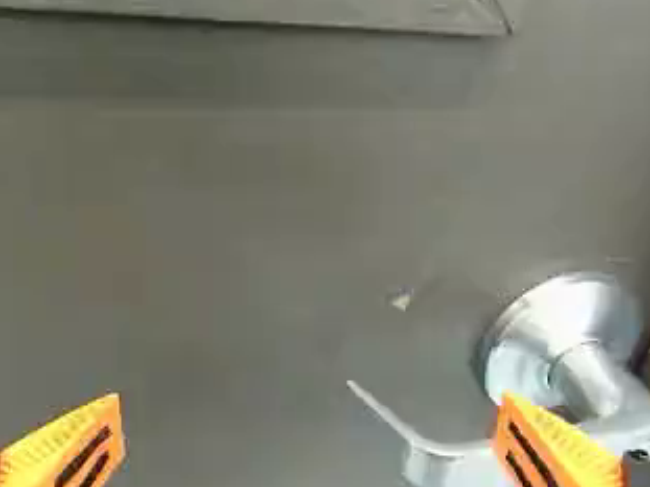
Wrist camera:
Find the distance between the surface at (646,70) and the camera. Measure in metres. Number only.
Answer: 0.208
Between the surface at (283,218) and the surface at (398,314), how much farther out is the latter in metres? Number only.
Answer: 0.034
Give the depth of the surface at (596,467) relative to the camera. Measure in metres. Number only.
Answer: 0.132
